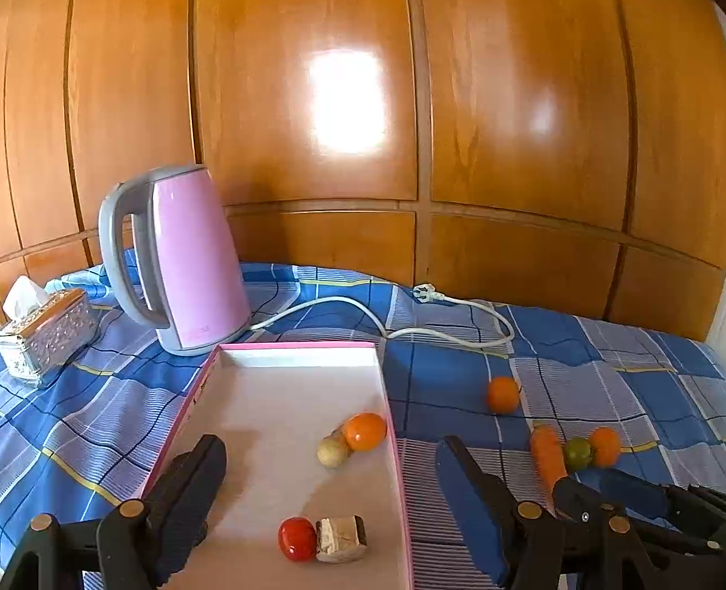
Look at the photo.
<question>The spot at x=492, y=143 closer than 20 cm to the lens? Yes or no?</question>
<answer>no</answer>
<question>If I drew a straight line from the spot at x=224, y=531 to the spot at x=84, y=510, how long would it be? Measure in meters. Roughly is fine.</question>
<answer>0.14 m</answer>
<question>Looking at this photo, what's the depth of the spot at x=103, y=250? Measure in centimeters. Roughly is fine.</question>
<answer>28 cm</answer>
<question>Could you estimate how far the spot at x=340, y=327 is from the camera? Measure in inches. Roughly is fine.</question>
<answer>17 in</answer>
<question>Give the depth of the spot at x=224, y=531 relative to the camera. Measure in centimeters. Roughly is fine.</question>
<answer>18 cm</answer>
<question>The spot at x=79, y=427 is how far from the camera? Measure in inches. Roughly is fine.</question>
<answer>10 in</answer>
